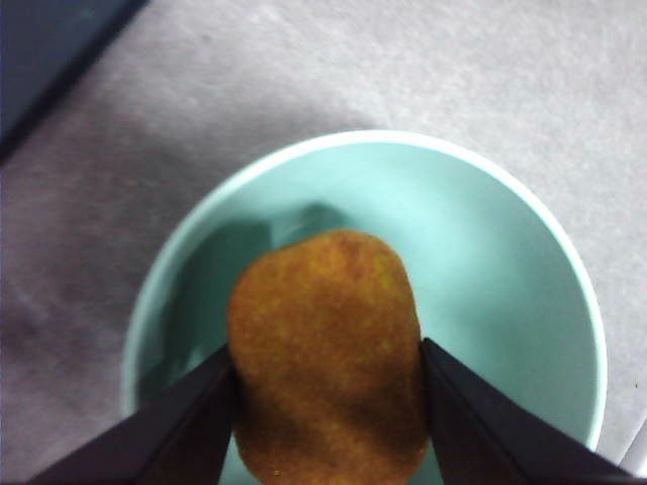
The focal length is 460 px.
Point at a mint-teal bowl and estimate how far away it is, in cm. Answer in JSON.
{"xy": [503, 293], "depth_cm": 14.5}
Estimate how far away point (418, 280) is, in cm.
16.7
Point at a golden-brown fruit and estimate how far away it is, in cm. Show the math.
Position in the image: (325, 328)
Opposite edges: (235, 366), (417, 353)
Apparent size = sqrt((417 - 235)^2 + (366 - 353)^2) = 182 px
Real size ≈ 4.2 cm
Distance from the camera = focal length * real size / apparent size = 460 * 4.2 / 182 = 10.6 cm
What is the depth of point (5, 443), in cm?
15.4
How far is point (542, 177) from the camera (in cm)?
18.4
